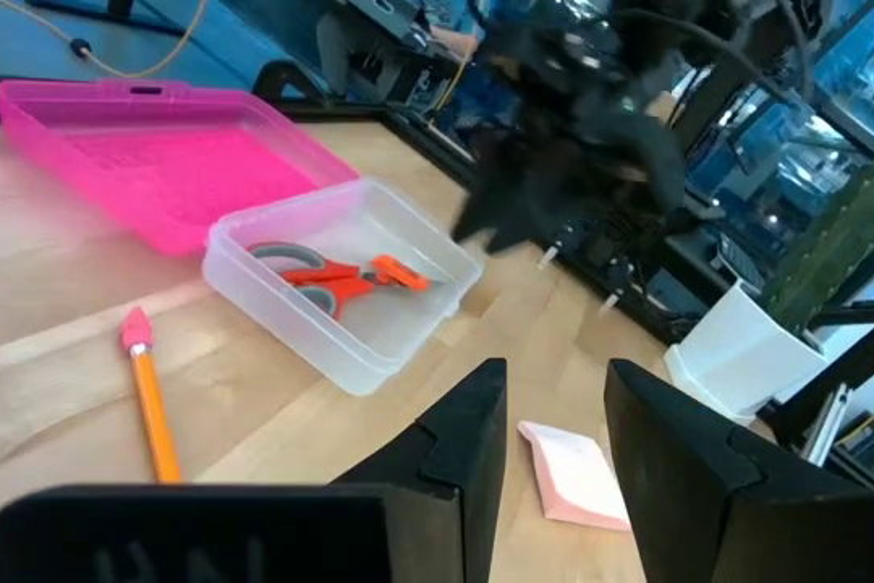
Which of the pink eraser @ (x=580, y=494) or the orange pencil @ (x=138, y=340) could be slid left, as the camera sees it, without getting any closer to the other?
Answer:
The orange pencil.
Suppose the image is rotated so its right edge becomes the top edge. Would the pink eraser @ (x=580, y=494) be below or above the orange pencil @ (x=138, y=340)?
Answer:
Above.
